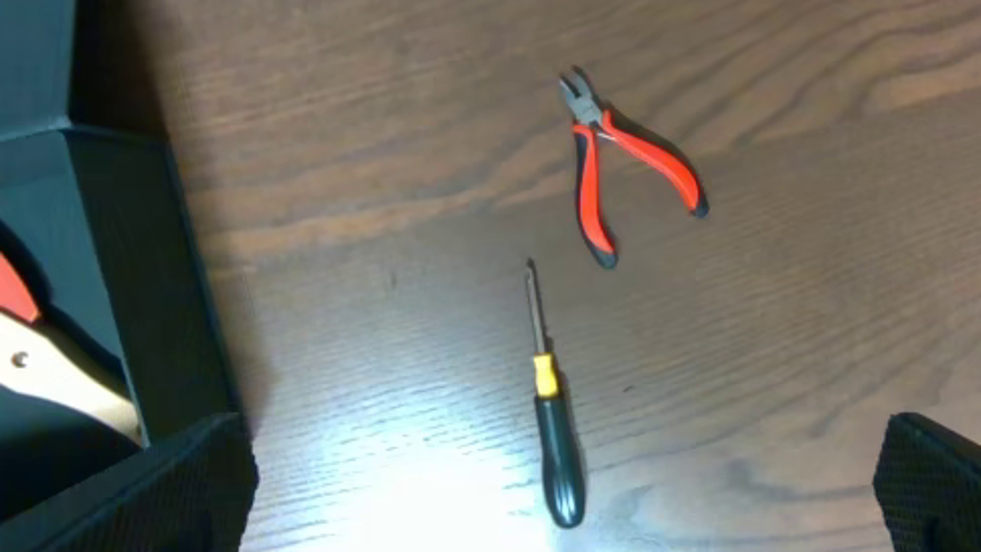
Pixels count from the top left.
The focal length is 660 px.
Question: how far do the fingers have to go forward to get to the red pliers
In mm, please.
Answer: 286

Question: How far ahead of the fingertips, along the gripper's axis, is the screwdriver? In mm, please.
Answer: 209

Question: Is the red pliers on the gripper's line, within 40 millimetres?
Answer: Yes

